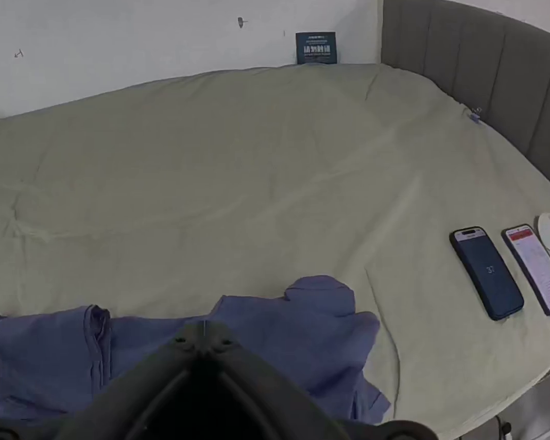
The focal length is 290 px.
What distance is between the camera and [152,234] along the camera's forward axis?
0.40 metres

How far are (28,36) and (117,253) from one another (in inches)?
46.35

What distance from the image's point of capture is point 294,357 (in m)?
0.23

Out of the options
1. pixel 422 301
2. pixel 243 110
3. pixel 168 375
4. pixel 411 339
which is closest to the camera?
pixel 168 375

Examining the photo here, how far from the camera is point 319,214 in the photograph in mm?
436

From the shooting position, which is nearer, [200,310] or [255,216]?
[200,310]

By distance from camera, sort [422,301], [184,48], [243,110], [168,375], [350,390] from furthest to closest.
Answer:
1. [184,48]
2. [243,110]
3. [422,301]
4. [350,390]
5. [168,375]

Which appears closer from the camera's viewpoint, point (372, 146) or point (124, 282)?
point (124, 282)

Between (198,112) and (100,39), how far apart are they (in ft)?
2.14

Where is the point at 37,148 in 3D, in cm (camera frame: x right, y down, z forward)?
(-64.4, -19.3, 60.2)

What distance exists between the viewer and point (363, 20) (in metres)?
1.04

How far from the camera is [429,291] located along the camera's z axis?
1.138ft

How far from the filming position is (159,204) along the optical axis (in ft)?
1.45

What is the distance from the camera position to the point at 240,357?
81mm

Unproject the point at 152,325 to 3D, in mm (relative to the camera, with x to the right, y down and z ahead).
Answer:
(-129, 119, 289)

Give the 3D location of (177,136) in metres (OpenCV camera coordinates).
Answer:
(-0.215, -0.188, 0.611)

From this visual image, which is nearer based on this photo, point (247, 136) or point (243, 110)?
point (247, 136)

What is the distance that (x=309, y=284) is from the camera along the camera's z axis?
301mm

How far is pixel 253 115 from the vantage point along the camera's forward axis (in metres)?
0.68

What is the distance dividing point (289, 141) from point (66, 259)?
46.2 centimetres

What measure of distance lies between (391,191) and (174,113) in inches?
22.35

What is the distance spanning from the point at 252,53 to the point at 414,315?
3.619 feet

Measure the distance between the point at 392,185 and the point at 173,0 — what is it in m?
1.01
